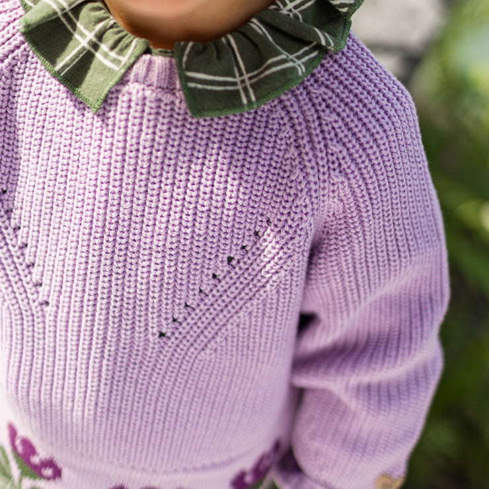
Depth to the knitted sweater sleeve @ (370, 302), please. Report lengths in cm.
55.5 cm
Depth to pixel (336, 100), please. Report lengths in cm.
47.4 cm
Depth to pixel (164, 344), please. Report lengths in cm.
52.0 cm
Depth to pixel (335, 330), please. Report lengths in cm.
55.8 cm
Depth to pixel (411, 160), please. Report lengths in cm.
50.0 cm
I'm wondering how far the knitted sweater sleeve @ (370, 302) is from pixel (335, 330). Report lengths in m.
0.030 m
